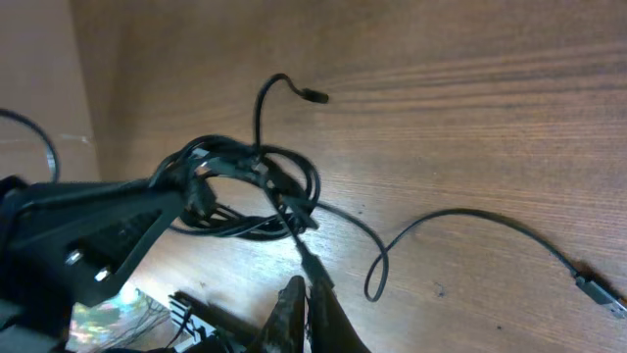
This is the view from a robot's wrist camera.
distance, fingertips to the small plug at (x=595, y=288): 22.7 cm.
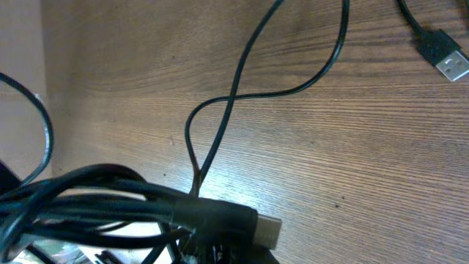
distance, fingertips to the metal connector at (x=453, y=66): 15.6 cm.
